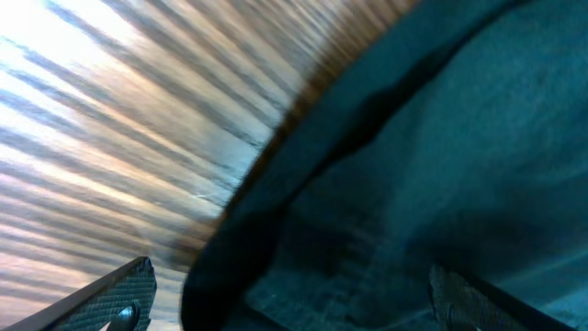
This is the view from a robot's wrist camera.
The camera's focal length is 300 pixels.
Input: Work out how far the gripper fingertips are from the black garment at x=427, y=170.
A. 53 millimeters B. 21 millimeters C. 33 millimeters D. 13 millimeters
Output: A
